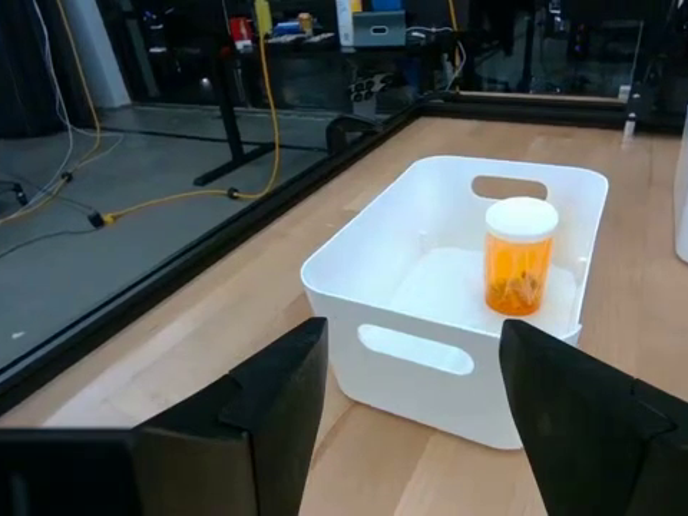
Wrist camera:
Q1. What is the Euclidean distance from the gripper fingertips to the small white bin located at x=392, y=278? Measure in cm. Answer in a sentence.
A1. The gap is 23.6 centimetres.

Q2. Euclidean distance, fingertips → the orange plastic medicine bottle located at x=522, y=217? Measure in cm. Tell me briefly.
A2. roughly 21.2 centimetres

